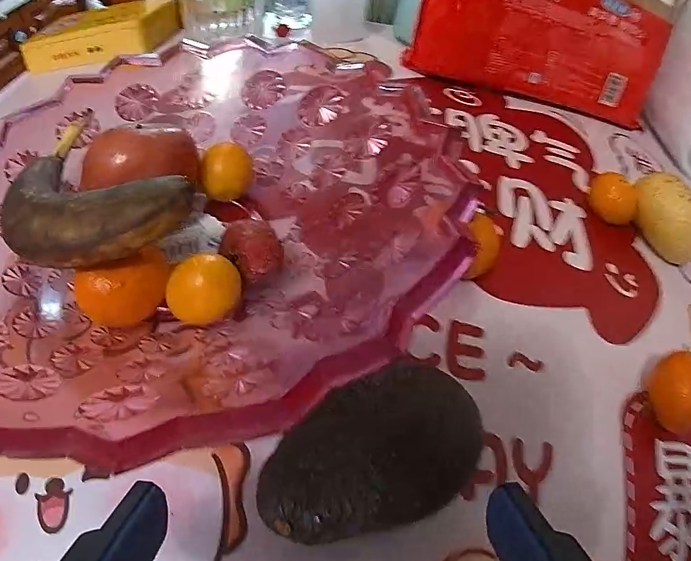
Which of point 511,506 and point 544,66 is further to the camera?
point 544,66

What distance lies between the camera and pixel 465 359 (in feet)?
0.66

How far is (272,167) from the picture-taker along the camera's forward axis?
0.26 metres

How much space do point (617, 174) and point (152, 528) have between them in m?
0.35

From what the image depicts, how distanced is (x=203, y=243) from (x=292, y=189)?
6.1 cm

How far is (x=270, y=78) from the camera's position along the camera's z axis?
26.0 centimetres

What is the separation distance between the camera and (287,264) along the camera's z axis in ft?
0.71

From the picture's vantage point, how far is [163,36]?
0.43m

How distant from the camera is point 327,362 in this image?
0.393 ft

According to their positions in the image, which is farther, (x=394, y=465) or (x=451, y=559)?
(x=451, y=559)

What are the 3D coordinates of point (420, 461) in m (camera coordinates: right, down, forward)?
(0.024, 0.055, 0.125)

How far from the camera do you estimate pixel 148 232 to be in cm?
15.6

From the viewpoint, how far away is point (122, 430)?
0.325ft

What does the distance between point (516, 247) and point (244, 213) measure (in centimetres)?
16.4

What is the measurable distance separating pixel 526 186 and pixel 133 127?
10.29 inches

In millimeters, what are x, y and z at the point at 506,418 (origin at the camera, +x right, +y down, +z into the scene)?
(76, 61, 185)

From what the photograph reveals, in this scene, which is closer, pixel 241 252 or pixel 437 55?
pixel 241 252

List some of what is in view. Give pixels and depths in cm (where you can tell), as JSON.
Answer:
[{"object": "pink glass plate", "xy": [345, 287]}, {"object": "browned banana", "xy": [95, 223], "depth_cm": 14.8}, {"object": "dark avocado", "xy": [369, 452], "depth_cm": 12.2}, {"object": "red apple", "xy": [140, 157], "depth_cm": 19.5}]
